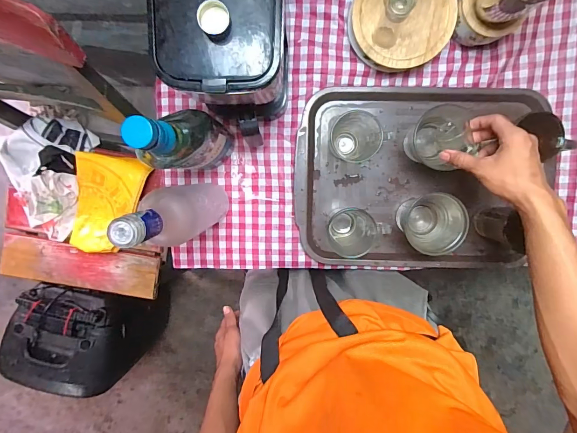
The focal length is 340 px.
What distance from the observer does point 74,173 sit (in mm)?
829

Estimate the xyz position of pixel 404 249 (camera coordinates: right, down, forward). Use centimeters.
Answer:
(20.7, 5.9, 61.3)

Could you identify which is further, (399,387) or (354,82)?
(354,82)

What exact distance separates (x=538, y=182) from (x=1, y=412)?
1934 mm

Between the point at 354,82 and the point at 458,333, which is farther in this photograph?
the point at 458,333

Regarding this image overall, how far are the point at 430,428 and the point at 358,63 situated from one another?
20.34 inches

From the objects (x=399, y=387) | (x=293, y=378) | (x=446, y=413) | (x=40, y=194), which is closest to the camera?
(x=446, y=413)

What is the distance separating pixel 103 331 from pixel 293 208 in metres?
0.665

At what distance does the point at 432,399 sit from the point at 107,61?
1248 mm

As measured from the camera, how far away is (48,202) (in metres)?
0.842

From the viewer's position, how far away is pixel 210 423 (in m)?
0.460

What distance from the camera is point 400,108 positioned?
23.06 inches

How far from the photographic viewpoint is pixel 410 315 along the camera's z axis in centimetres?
46.3

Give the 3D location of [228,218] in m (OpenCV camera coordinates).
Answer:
(-0.108, 0.004, 0.619)

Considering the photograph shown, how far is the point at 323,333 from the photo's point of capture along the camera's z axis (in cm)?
44.3

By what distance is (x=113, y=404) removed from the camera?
1.376 metres

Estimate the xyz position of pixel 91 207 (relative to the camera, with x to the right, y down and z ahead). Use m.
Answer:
(-0.489, -0.021, 0.853)

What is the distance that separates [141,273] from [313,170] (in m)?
0.567

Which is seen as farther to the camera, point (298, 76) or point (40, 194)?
point (40, 194)

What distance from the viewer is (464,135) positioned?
0.473 metres

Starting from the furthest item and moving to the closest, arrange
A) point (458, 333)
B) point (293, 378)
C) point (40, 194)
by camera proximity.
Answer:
point (458, 333), point (40, 194), point (293, 378)

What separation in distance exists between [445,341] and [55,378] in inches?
37.07

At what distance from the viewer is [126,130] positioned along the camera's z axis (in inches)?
12.51
